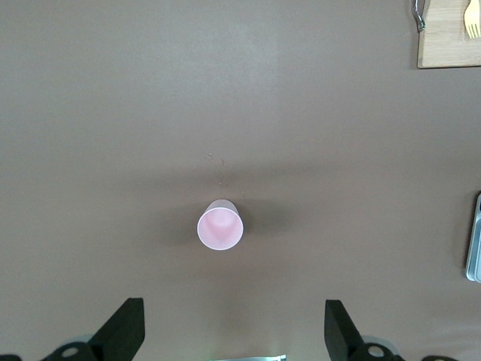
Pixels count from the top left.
Question: Horizontally speaking, is the pink cup located at (x=220, y=228) right of the tool tip?
A) No B) Yes
Answer: A

Question: How far ahead of the fingertips, along the gripper's axis, is the pink cup located at (x=220, y=228)?
A) 378 mm B) 218 mm
Answer: A

